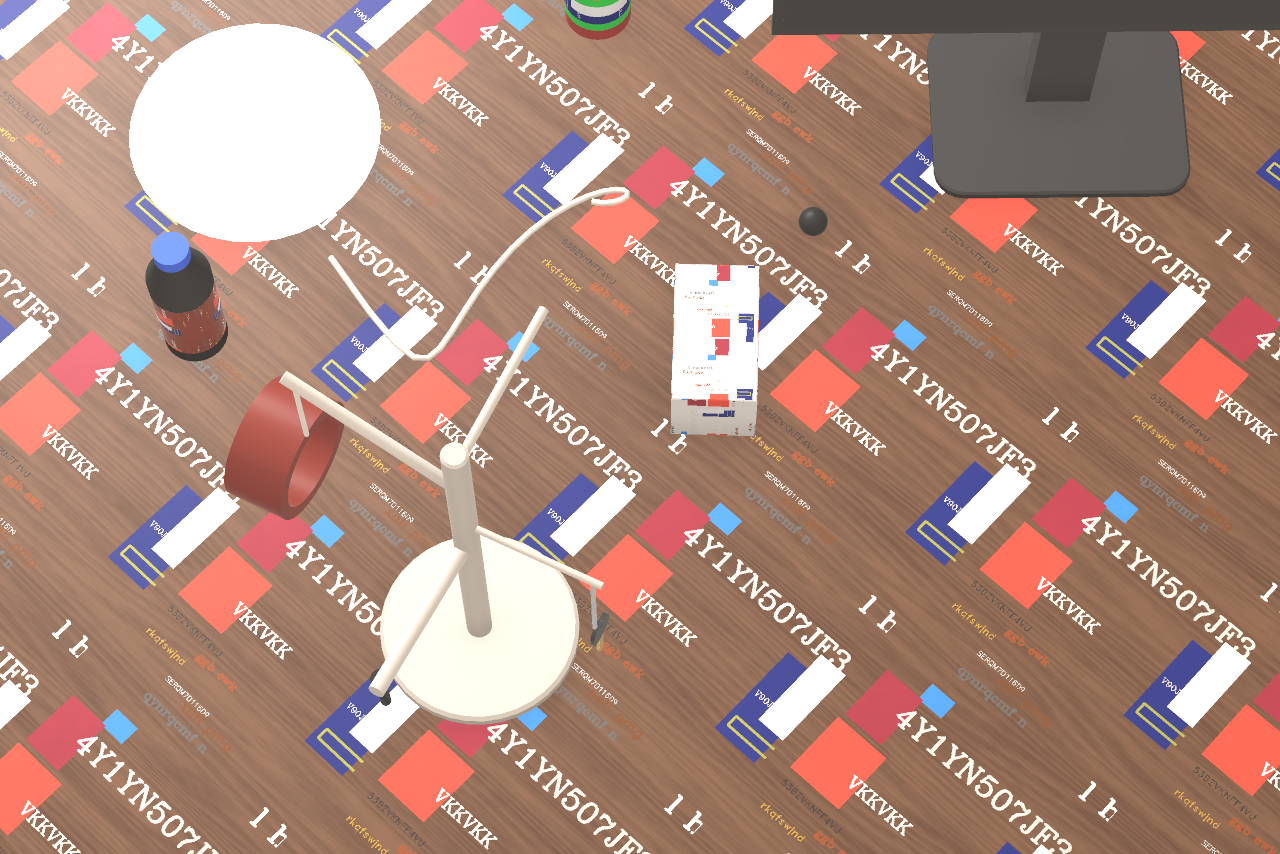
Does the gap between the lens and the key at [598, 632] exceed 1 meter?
yes
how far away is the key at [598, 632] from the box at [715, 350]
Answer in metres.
0.29 meters
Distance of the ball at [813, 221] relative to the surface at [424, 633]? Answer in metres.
0.49 meters
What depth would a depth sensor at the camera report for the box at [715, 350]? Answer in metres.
2.42 meters
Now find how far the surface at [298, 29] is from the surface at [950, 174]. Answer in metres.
0.58 meters
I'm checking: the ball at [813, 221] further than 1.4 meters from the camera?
yes
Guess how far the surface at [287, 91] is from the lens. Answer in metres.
2.59 meters
